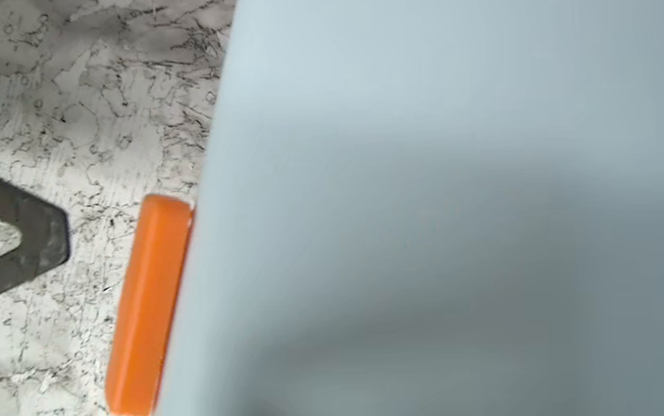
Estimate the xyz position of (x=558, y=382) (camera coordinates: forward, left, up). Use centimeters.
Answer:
(11.1, -4.5, -3.2)

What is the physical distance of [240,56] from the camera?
4.91 inches

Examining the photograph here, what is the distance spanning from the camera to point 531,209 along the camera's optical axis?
113 millimetres

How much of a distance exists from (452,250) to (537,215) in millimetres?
18

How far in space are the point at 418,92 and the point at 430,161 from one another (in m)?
0.014

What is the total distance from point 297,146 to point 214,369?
4.9 centimetres

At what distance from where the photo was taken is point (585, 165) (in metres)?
0.112

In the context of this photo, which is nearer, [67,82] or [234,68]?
[234,68]

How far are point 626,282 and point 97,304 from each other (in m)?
0.262

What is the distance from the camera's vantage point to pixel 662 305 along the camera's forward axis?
0.357ft

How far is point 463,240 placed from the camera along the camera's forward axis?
11.5cm

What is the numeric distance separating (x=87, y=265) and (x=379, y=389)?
229mm

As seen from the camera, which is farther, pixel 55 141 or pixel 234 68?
pixel 55 141

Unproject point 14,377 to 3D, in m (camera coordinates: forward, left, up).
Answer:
(0.296, 0.173, -0.086)

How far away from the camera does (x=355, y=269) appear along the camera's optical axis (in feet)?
0.386

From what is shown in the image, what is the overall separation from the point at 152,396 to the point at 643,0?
0.136 m

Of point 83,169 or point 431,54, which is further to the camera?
point 83,169

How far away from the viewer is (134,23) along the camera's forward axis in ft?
0.999

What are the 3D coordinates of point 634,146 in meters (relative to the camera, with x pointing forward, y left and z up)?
(0.111, -0.060, 0.012)

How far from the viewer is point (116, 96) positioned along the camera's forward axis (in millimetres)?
302

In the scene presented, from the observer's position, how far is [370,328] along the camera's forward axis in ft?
0.383
